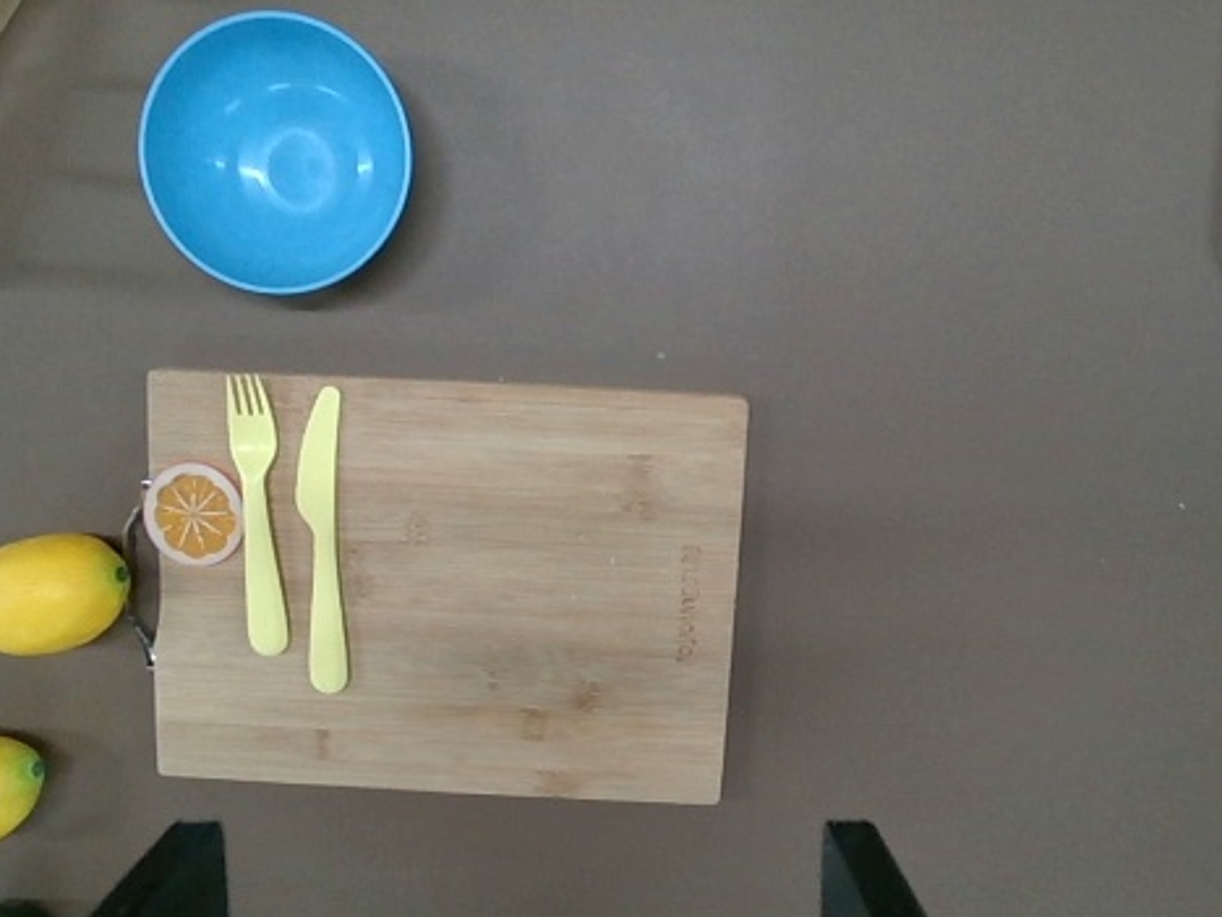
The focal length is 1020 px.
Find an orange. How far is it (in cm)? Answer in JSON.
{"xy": [191, 513], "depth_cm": 55.8}
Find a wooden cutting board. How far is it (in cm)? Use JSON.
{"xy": [539, 539], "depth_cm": 56.3}
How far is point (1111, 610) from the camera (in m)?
0.58
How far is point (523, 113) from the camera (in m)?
0.54
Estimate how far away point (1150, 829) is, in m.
0.60
